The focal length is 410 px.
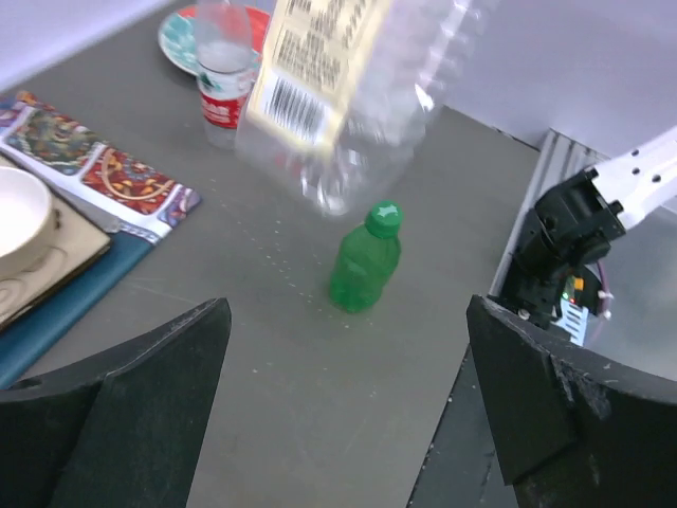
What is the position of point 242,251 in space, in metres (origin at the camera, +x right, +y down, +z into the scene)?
(-0.121, -0.004, 0.495)

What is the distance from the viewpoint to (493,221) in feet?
1.955

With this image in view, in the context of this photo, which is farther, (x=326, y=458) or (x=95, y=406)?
(x=326, y=458)

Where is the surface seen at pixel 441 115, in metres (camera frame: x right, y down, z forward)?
(0.167, -0.238, 0.705)

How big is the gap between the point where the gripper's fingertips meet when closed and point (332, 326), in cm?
32.3

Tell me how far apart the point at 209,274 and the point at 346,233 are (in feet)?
0.581

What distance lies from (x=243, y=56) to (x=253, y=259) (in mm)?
234

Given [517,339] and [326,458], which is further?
[326,458]

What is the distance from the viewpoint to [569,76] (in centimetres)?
66.1

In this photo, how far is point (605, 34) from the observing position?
0.600 meters

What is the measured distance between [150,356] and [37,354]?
1.286 feet

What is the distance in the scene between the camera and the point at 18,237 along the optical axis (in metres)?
0.396

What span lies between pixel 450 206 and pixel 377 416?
31.5 centimetres

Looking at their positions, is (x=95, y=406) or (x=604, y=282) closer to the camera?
(x=95, y=406)

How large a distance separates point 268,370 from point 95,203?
0.291 m

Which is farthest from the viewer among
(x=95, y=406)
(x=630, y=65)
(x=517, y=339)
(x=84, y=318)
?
(x=630, y=65)

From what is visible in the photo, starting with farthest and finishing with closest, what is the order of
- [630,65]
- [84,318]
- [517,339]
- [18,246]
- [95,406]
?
[630,65], [84,318], [18,246], [517,339], [95,406]

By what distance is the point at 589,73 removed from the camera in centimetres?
64.5

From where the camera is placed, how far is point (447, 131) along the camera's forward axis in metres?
0.686

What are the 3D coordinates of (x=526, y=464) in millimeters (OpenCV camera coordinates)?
(44, 51, 99)

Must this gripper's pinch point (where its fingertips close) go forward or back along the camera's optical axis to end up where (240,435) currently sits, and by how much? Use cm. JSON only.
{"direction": "forward", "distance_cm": 24.2}

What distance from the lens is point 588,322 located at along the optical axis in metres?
0.530

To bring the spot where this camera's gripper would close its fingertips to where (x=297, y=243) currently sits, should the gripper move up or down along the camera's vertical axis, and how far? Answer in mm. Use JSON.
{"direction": "up", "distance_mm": 33}

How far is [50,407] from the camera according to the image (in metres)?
0.063

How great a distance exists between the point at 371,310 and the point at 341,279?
0.247 ft

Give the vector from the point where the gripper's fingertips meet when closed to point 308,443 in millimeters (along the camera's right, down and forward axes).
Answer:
(-35, 164, 249)

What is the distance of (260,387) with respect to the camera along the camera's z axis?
1.369 feet
